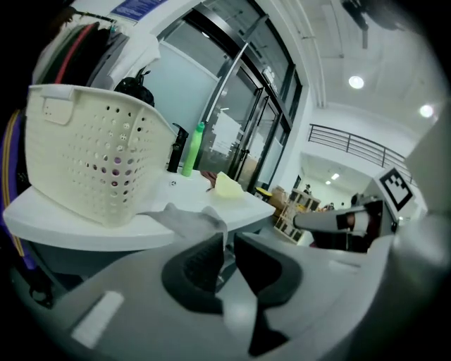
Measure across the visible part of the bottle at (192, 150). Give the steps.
Actual span ≈ 23.4 cm
Edge pixels: (185, 176), (201, 122)
Span in pixels = √((201 - 185)² + (176 - 122)²) = 56 px
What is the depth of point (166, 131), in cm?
17.2
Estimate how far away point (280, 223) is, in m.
1.938
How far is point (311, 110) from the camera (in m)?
3.286
